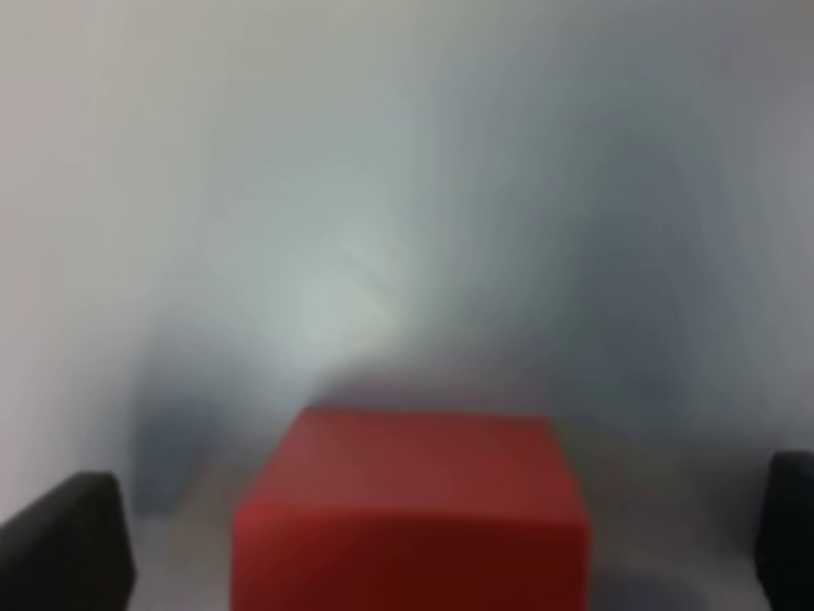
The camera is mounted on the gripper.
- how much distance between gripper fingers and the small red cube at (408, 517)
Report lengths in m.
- 0.025 m
